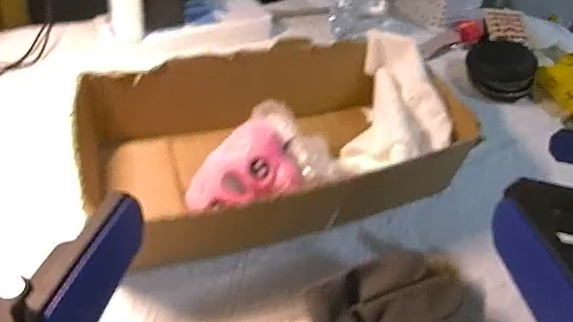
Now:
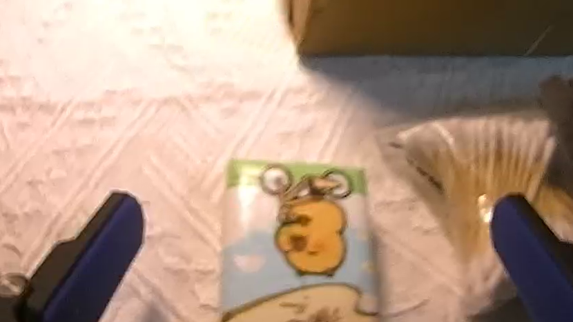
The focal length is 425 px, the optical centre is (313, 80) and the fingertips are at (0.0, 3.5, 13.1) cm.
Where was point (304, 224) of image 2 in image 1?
out of view
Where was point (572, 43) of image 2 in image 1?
[382, 203]
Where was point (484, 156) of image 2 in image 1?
out of view
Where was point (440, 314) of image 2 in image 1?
out of view
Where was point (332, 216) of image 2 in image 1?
out of view
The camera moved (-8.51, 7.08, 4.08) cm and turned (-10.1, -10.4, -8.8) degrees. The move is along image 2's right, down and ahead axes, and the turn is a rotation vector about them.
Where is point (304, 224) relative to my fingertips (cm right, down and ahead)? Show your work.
Match in image 1: out of view, so can't triangulate
Depth ≈ 11.9 cm
Right of the camera ≈ -0.3 cm
Down from the camera ≈ 4.2 cm
Offset = (right, down, depth) - fingertips = (-0.3, 4.2, 11.9) - (0.0, 3.5, 13.1) = (-0.3, 0.7, -1.2) cm
Between the fingers? yes
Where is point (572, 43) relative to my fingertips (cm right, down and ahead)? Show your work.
Match in image 1: (382, 203)
Lens distortion: too large to triangulate
Depth ≈ 23.9 cm
Right of the camera ≈ 16.9 cm
Down from the camera ≈ -2.4 cm
Offset = (right, down, depth) - fingertips = (16.9, -2.4, 23.9) - (0.0, 3.5, 13.1) = (16.9, -5.9, 10.8) cm
Between the fingers? no
